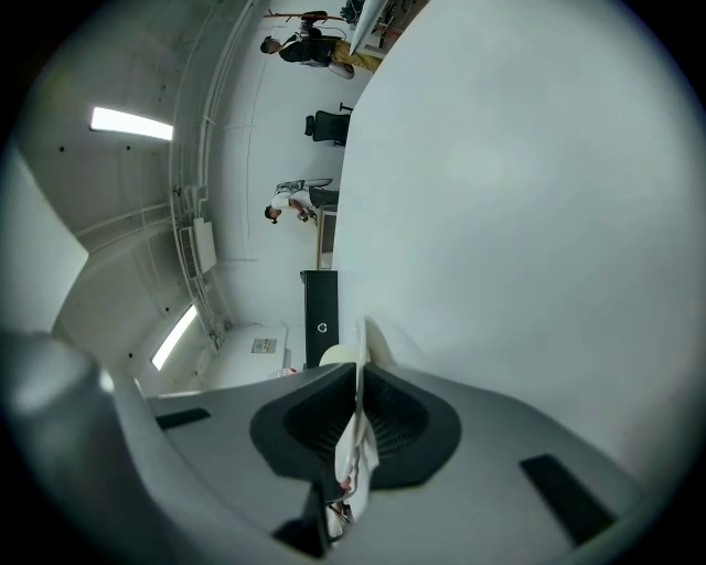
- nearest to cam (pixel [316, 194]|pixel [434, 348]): Pixel [434, 348].
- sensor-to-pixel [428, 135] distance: 0.08 m.
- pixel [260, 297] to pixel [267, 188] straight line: 2.33 m.
